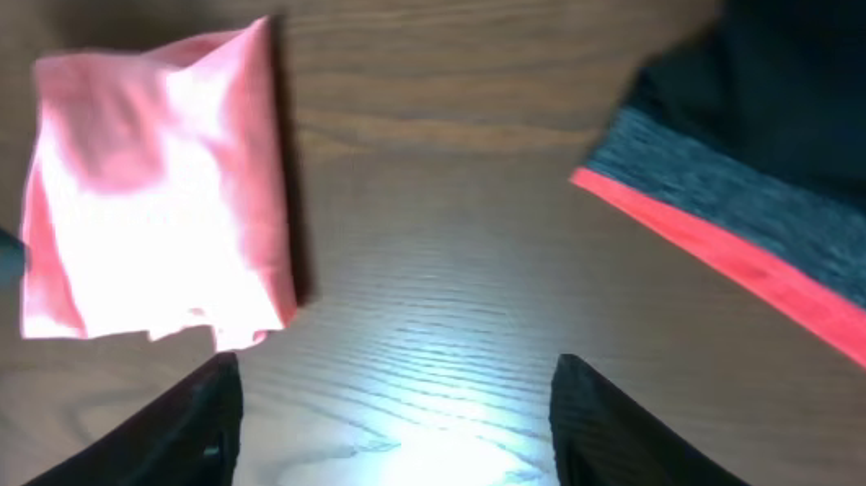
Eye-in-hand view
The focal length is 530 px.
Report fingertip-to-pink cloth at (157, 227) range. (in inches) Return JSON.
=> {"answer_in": 11.5}
